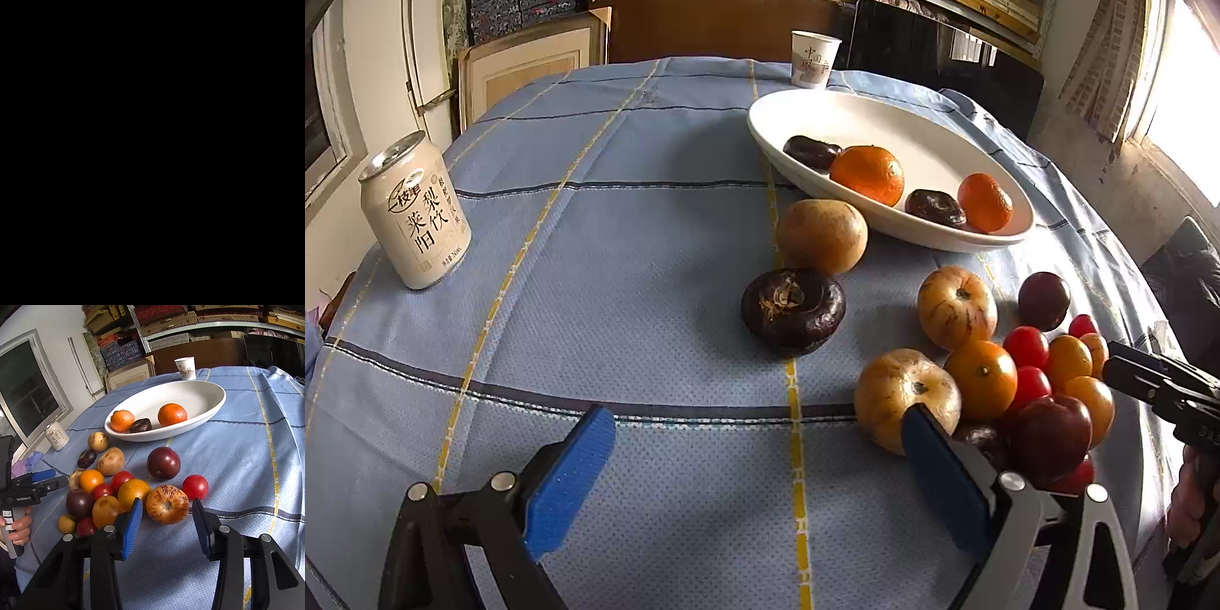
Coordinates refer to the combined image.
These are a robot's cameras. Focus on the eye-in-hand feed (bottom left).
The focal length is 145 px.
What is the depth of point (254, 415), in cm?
22.1
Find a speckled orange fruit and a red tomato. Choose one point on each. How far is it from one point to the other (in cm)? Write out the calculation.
Speckled orange fruit: pixel (167, 504), depth ≈ 12.6 cm
Red tomato: pixel (195, 486), depth ≈ 13.8 cm
Gap across the image ≈ 3.0 cm
Depth gap = 13.8 − 12.6 = 1.2 cm
Distance = √(gap across the image² + depth gap²) = √(3.0² + 1.2²) = 3.2 cm
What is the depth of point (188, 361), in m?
0.402
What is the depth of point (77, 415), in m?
1.247
